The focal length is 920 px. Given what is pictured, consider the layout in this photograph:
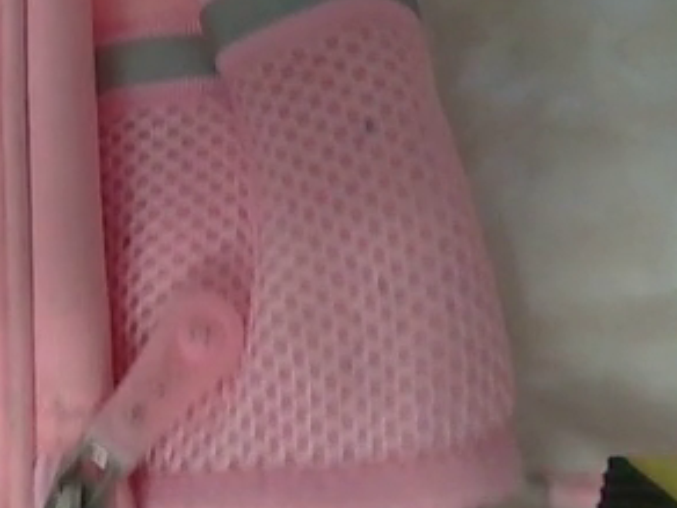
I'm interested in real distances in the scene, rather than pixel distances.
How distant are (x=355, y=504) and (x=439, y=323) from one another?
0.030 metres

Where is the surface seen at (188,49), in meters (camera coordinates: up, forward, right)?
(0.036, 0.159, -0.027)

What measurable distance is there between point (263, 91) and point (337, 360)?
4.5 cm

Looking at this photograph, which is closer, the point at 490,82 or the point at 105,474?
the point at 105,474

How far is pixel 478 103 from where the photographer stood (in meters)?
0.184

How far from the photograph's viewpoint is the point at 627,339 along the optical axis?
172mm

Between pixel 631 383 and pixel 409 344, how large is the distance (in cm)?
4.9

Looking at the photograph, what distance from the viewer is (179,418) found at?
0.148 meters

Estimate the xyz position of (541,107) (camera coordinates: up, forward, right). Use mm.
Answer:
(28, 180, 39)

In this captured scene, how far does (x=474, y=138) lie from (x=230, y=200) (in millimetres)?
54

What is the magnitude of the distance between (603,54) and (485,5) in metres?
0.025

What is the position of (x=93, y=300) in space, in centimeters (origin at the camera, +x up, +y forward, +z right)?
(-0.8, 15.1, -4.1)

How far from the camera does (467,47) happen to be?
0.608ft

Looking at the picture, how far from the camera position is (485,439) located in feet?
0.488

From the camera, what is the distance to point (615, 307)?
0.568ft

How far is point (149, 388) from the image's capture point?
14.7 centimetres

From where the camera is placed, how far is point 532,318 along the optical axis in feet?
0.579

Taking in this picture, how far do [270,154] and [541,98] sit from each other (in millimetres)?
61

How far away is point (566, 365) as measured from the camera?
0.572ft
